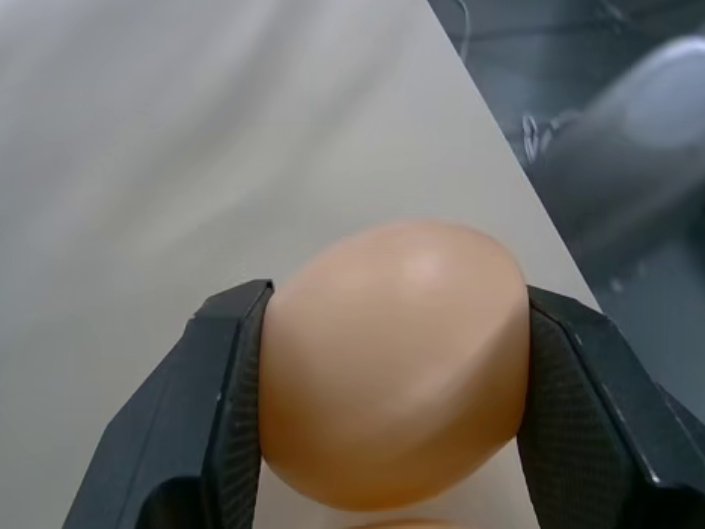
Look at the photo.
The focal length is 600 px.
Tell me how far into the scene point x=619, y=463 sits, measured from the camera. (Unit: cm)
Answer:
6.0 cm
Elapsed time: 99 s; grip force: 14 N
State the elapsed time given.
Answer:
99 s
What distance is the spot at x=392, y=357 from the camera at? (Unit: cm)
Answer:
7.8 cm
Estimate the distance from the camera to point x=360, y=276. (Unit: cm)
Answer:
8.6 cm
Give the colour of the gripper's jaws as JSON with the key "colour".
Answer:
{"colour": "black"}
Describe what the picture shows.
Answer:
A gripper holds a smooth, rounded, egg-like object between its two jaws above a pale surface, with a blurry darker area at the upper right.
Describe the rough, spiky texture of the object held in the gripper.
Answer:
The held object is not rough or spiky; its surface is smooth.
